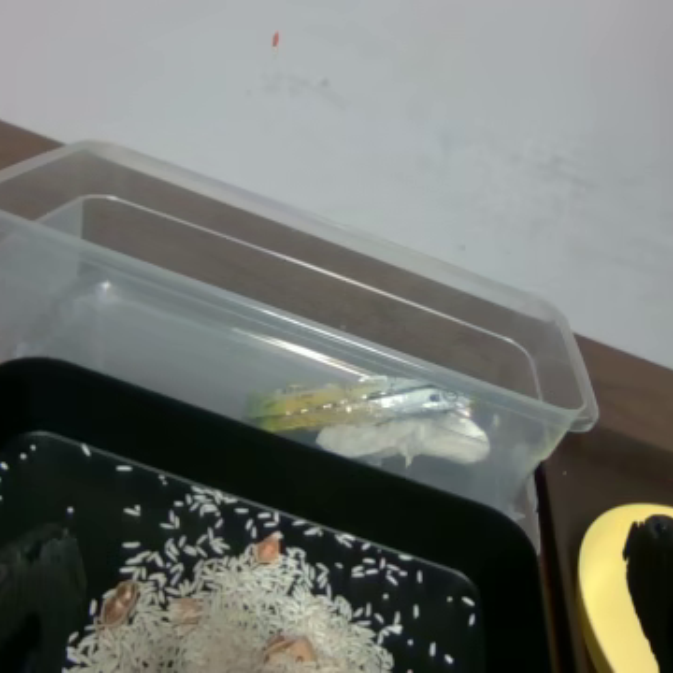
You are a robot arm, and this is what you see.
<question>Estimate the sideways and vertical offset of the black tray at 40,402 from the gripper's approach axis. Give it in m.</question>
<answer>Left by 0.149 m, down by 0.084 m.</answer>
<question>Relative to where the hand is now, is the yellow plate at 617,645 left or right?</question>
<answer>Right.</answer>
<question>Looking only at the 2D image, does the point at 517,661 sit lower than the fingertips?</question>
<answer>Yes.</answer>
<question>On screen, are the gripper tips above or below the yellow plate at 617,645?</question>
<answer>Above.</answer>
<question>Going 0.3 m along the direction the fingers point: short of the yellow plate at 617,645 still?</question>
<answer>No.</answer>
